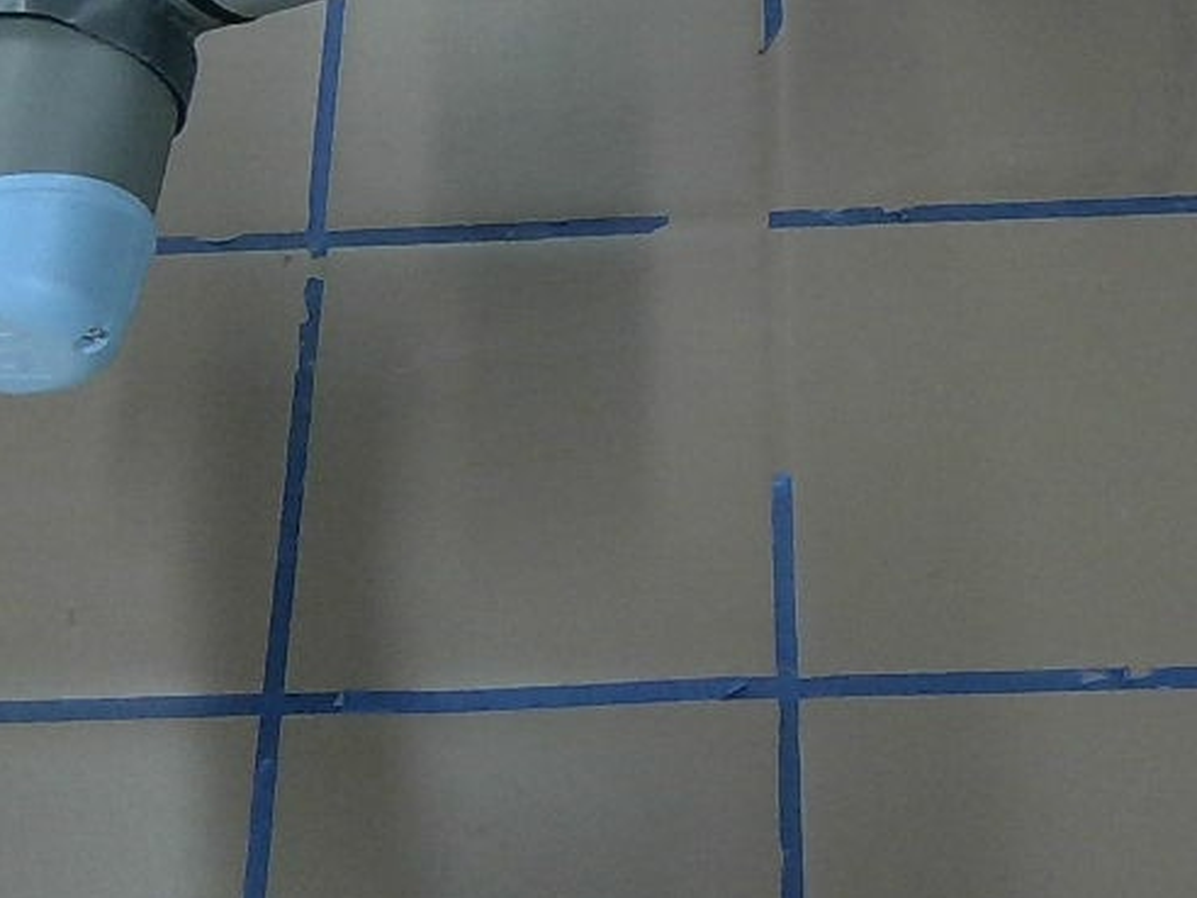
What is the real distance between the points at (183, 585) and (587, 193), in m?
0.279
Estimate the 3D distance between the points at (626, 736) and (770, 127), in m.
0.322
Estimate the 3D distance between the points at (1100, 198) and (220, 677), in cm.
49.3
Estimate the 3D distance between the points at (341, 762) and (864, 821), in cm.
24.0
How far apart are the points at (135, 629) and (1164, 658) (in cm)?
48.5
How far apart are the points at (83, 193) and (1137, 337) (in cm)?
52.3
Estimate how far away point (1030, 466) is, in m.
0.826
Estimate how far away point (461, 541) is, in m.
0.825
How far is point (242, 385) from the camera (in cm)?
86.4
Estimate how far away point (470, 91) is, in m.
0.925
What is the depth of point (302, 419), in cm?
85.3
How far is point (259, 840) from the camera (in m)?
0.770
